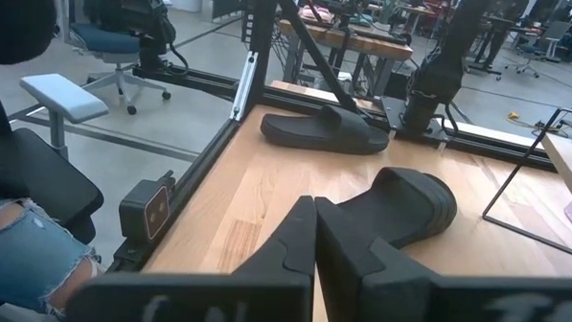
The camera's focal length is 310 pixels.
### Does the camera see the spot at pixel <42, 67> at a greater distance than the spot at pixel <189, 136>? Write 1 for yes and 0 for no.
1

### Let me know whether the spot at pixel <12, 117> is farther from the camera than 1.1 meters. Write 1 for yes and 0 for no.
1

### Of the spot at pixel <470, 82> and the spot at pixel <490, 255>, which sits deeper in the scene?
the spot at pixel <470, 82>

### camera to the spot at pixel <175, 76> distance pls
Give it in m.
0.69 meters

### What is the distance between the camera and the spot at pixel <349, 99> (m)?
0.66 meters

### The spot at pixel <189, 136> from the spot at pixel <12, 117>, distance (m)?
1.08 meters

